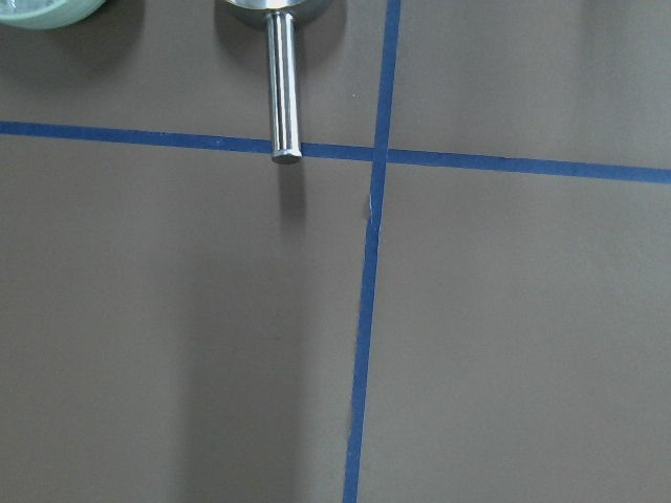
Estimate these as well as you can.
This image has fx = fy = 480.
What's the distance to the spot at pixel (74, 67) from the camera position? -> 36.0 centimetres
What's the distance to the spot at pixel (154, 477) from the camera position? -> 35.4 centimetres
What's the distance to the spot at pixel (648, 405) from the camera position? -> 33.7 centimetres
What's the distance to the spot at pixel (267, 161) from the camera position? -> 35.2 centimetres
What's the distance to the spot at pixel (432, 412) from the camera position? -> 34.4 centimetres
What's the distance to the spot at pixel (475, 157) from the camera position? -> 34.5 centimetres
